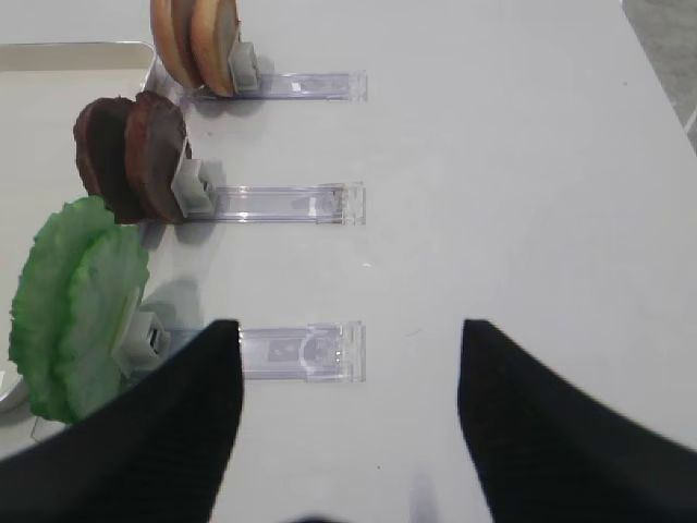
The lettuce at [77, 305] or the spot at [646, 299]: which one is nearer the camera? Should be the lettuce at [77, 305].
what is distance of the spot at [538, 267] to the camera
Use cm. Approximately 37.8 cm.
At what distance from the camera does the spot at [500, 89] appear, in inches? I'd estimate 19.4 in.
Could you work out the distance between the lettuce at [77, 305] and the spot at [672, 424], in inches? Approximately 13.0 in.
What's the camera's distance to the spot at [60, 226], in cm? 25.9 cm.
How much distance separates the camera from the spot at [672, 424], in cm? 31.1 cm from the camera.
